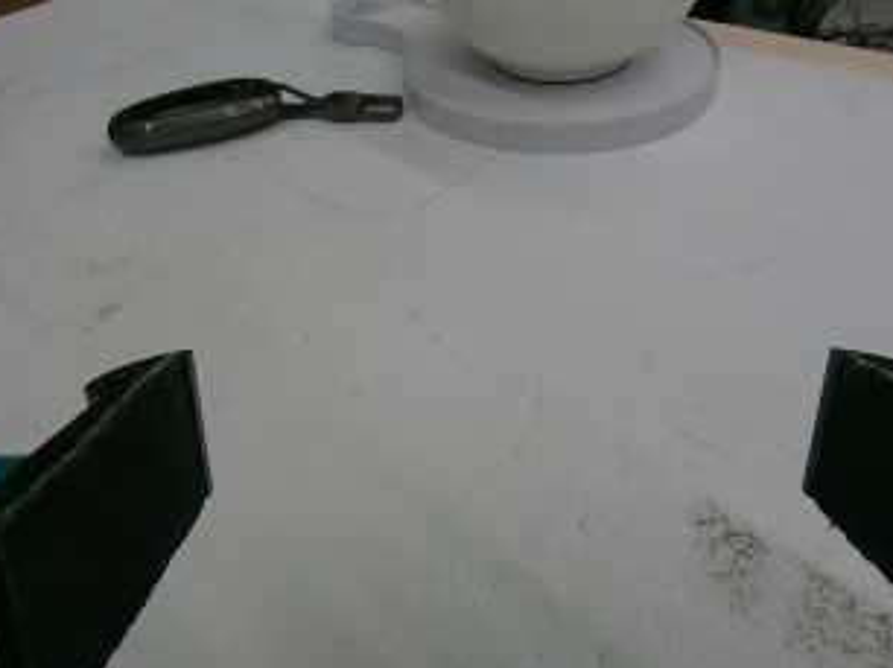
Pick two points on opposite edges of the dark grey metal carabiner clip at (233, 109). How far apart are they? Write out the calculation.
Actual size: about 12.8 cm
Opposite edges: (110, 126), (365, 93)
Apparent size = sqrt((365 - 110)^2 + (126 - 93)^2) = 257 px
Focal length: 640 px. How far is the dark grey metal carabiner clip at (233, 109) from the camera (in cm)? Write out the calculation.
Depth = focal length * actual size / apparent size = 640 * 12.8 / 257 = 31.9 cm
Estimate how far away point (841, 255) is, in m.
0.22
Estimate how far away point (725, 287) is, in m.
0.21
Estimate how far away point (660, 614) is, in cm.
14.2
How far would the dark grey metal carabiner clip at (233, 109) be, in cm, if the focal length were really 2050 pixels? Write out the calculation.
Depth = focal length * actual size / apparent size = 2050 * 12.8 / 257 = 102.1 cm
